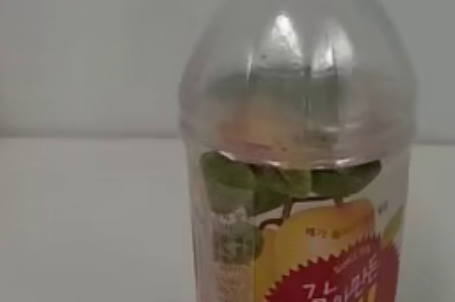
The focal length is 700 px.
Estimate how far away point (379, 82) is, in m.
0.177
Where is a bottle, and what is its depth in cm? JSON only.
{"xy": [297, 127], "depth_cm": 17.4}
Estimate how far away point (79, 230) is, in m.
0.405
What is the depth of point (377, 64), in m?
0.177
